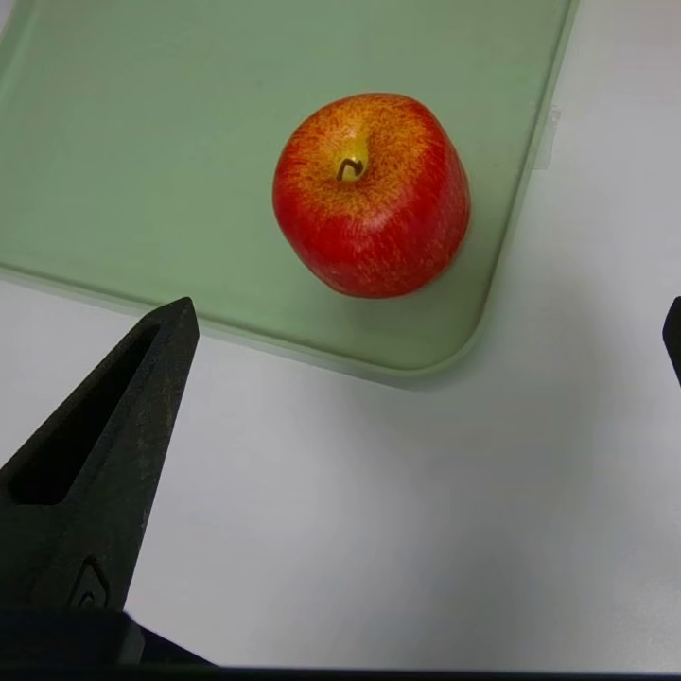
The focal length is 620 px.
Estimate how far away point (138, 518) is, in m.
0.092
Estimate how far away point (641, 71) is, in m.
0.274
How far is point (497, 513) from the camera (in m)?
0.247
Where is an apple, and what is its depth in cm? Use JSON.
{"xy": [373, 201], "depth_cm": 21.8}
